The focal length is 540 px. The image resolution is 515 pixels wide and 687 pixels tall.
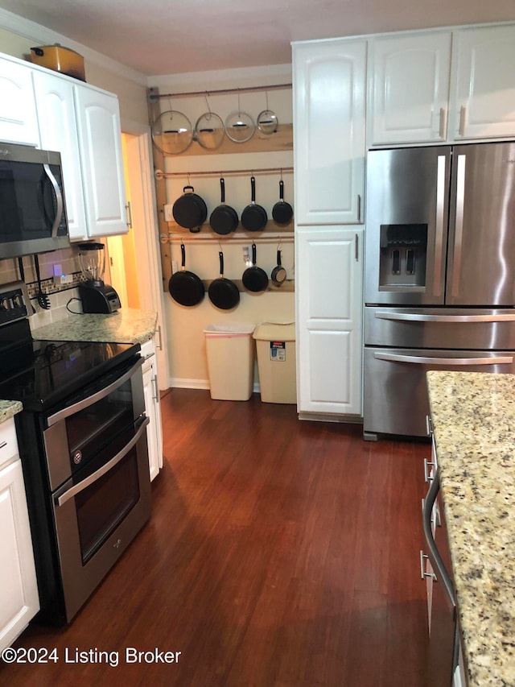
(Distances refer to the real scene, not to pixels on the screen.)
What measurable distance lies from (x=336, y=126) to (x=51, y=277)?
6.15 feet

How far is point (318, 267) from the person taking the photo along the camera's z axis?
3.44 metres

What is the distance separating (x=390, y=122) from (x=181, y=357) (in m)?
2.42

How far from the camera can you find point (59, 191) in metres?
2.34

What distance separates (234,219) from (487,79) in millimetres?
1855

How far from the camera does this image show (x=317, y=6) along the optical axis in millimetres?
2613

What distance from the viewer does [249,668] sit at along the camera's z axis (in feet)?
5.90

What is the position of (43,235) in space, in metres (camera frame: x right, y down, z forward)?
(-0.91, -0.46, 2.29)

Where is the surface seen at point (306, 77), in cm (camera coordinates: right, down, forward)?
(29, -158, 320)

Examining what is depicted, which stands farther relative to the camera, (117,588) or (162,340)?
(162,340)

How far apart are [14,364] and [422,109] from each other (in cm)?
255

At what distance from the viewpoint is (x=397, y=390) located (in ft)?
10.9

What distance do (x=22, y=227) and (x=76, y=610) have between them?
4.92ft

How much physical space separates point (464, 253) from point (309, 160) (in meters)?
1.08

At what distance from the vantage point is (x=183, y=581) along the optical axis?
222 centimetres

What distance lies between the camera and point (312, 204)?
11.0 ft

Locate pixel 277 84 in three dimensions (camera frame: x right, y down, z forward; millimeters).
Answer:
(139, -1816, 3795)

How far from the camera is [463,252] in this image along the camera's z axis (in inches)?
120

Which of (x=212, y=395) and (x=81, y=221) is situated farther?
(x=212, y=395)

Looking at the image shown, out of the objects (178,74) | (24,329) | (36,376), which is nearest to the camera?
(36,376)

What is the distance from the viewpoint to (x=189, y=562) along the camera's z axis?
234 cm

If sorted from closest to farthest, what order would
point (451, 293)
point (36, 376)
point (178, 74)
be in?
point (36, 376), point (451, 293), point (178, 74)
